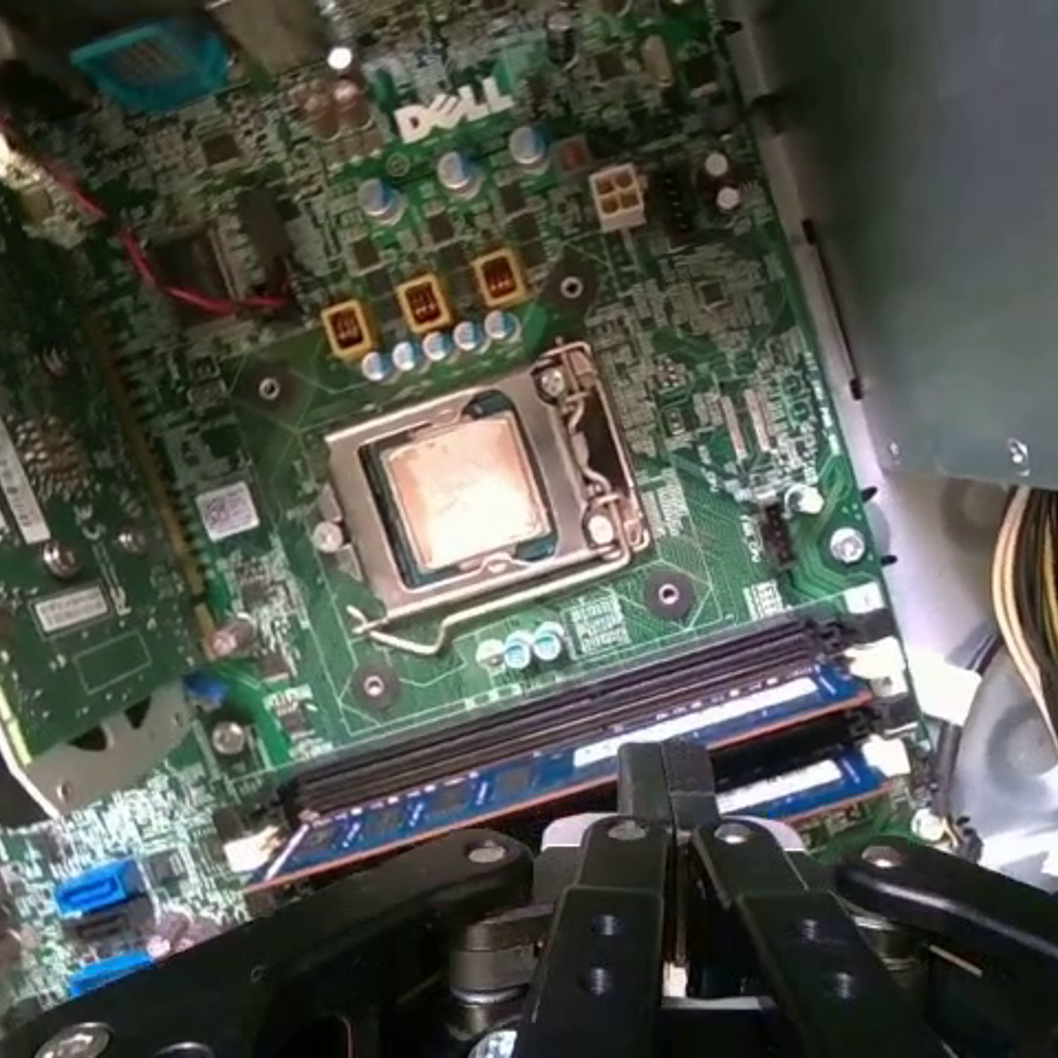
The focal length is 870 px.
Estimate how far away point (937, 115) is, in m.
0.13
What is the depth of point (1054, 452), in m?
0.13
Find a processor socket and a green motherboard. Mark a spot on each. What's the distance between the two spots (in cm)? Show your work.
Processor socket: pixel (481, 501), depth ~ 20.2 cm
Green motherboard: pixel (514, 336), depth ~ 20.1 cm
Gap across the image ~ 3.9 cm
Depth gap = 20.2 - 20.1 = 0.1 cm
Straight-line distance = sqrt(gap across the image**2 + depth gap**2) = sqrt(3.9**2 + 0.1**2) = 3.9 cm
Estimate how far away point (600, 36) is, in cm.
19.5
